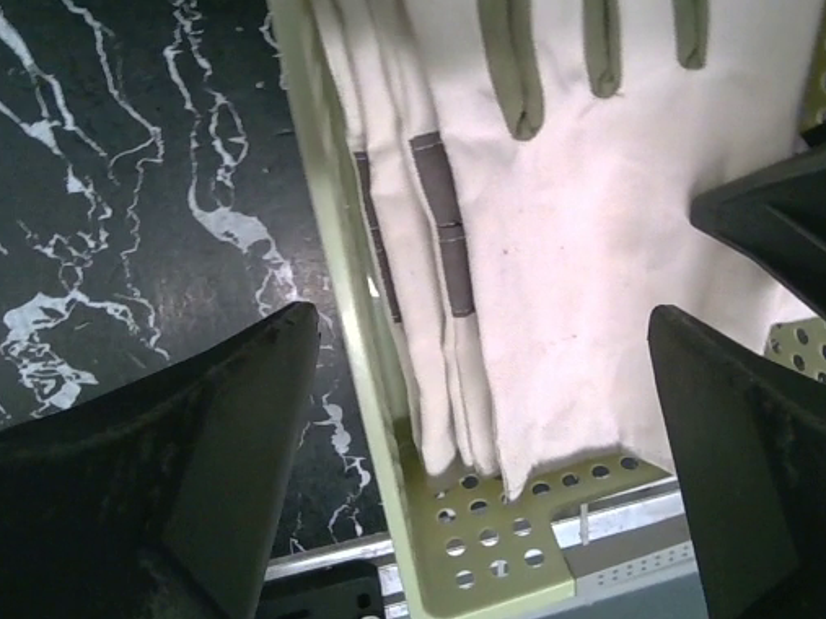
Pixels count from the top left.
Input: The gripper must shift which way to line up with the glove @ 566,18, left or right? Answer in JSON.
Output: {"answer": "right"}
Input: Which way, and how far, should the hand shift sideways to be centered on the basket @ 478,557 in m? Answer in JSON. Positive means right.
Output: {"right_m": -0.002}
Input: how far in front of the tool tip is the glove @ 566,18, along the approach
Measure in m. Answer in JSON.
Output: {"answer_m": 0.098}
